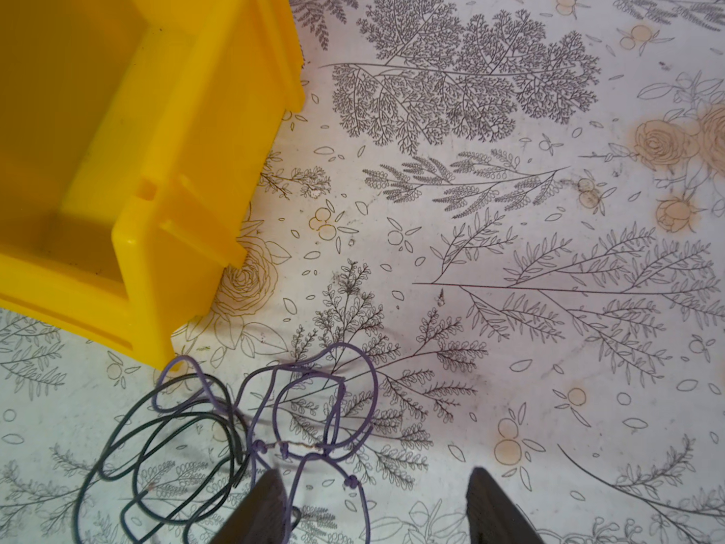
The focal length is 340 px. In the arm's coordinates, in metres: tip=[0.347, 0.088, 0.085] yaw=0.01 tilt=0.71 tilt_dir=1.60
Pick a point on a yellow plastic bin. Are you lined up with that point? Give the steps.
Yellow plastic bin: at (87, 119)
Going straight down, the gripper lands at: (379, 448)
Gap right in the picture ≈ -0.163 m
Gap up in the picture ≈ 0.161 m
Picture right, in the arm's axes = (cos(yaw), sin(yaw)) = (cos(0.01), sin(0.01)) = (1.000, 0.010)
Picture up, in the arm's axes = (-sin(yaw), cos(yaw)) = (-0.010, 1.000)
Move = gap right · picture right + gap up · picture up = -0.163 · (1.000, 0.010) + 0.161 · (-0.010, 1.000) = (-0.165, 0.159) m
Target = tip + move = (0.347, 0.088) + (-0.165, 0.159) = (0.182, 0.247) m
Length of the move = √((-0.165)² + 0.159²) = 0.229 m
Lined up (within 0.02 m)? 0.229 ≥ 0.02, so no
